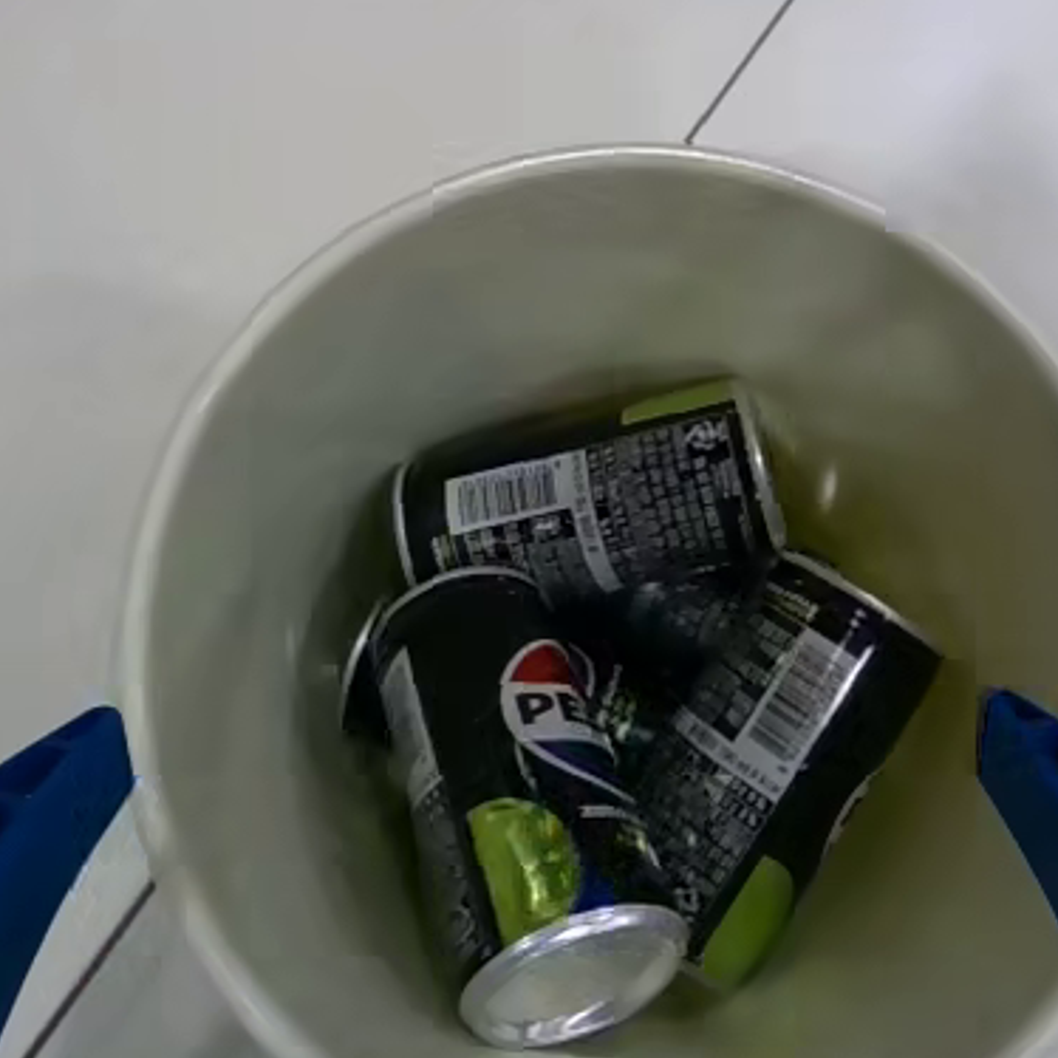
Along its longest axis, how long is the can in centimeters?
11.1 cm

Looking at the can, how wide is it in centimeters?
4.8 cm

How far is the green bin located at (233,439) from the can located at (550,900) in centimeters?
11.6 cm

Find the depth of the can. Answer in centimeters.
22.6 cm

